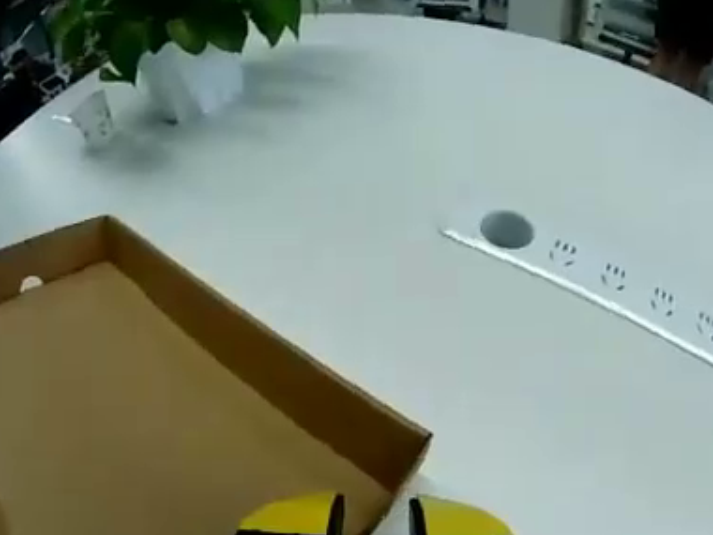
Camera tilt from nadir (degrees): 43°
